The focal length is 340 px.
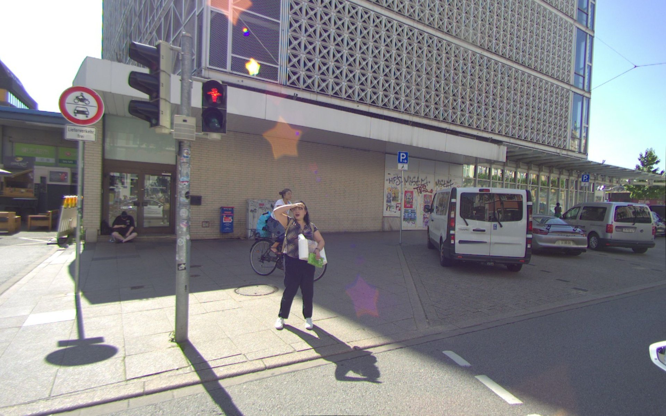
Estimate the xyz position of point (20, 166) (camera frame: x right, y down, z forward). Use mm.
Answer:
(-14816, -2008, 16087)

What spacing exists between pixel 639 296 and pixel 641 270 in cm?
362

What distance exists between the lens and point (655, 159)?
32.2m

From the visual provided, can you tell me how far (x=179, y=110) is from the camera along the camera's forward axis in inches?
142

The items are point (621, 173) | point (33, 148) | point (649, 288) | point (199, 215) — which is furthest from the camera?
point (621, 173)

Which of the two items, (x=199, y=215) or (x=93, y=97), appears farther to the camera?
(x=199, y=215)

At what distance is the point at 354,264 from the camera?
7.98 m

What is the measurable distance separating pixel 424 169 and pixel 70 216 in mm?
15251

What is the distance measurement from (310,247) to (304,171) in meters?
10.4

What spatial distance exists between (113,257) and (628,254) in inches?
616

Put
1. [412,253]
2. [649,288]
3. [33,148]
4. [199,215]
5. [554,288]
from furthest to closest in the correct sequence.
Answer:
[33,148]
[199,215]
[412,253]
[649,288]
[554,288]

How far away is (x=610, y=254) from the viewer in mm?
11431

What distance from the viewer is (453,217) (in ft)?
25.7

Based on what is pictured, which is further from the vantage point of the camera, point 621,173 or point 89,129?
point 621,173

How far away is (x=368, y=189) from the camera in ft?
52.7

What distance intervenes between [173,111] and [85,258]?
630cm

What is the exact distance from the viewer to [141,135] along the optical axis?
458 inches

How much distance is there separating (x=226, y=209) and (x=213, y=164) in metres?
1.63

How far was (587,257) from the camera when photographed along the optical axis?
34.6ft

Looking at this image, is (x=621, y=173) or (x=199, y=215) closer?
(x=199, y=215)

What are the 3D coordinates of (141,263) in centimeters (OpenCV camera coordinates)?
(-432, 113, 759)

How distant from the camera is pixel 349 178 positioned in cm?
1550

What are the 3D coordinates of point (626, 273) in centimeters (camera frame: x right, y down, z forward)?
(721, 150, 845)
